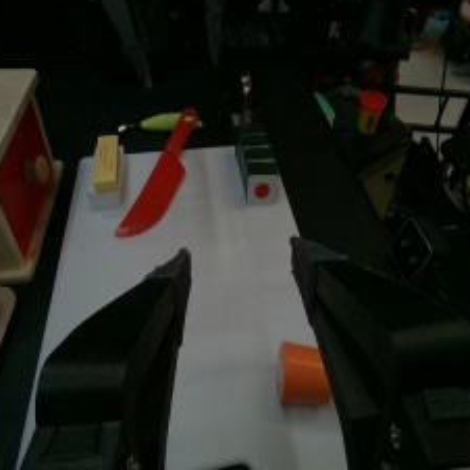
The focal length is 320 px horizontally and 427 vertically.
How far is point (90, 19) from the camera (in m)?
0.64
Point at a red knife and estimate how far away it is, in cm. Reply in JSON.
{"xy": [152, 202], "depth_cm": 40.5}
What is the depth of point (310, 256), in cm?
12.2
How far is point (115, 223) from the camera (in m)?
0.39
